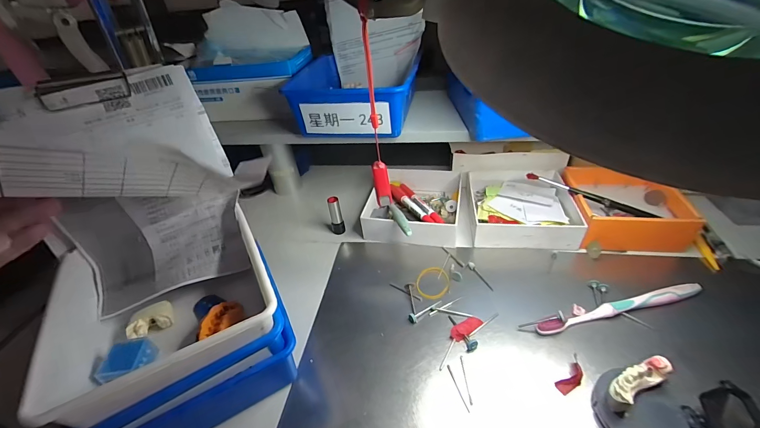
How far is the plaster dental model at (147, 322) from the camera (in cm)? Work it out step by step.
Opposite edges: (125, 329), (174, 311)
True span ≈ 4.8 cm
Span in pixels = √((174 - 125)² + (329 - 311)²) = 52 px
Focal length ≈ 330 px
Distance = focal length · true span / span in pixels = 330 · 4.8 / 52 = 30.5 cm
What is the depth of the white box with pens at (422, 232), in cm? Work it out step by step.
Opposite edges: (359, 216), (459, 216)
True span ≈ 15.0 cm
Span in pixels = 459 - 359 = 100 px
Distance = focal length · true span / span in pixels = 330 · 15.0 / 100 = 49.5 cm
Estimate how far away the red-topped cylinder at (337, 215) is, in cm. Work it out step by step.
Opposite edges: (330, 196), (339, 234)
True span ≈ 5.6 cm
Span in pixels = √((339 - 330)² + (234 - 196)²) = 39 px
Distance = focal length · true span / span in pixels = 330 · 5.6 / 39 = 47.4 cm
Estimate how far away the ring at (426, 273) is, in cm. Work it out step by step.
Opposite edges: (414, 283), (450, 283)
True span ≈ 4.3 cm
Span in pixels = 450 - 414 = 36 px
Distance = focal length · true span / span in pixels = 330 · 4.3 / 36 = 39.4 cm
